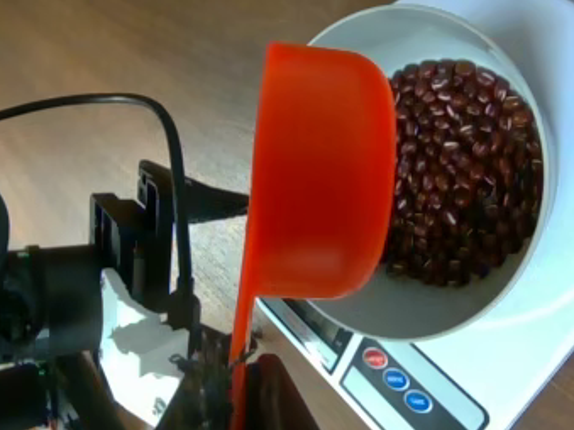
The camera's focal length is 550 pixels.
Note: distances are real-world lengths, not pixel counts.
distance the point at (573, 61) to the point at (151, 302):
214 millimeters.
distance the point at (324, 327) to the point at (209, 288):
119 millimeters.
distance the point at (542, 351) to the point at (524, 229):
57 millimeters.
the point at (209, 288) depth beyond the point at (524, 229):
195 millimeters.
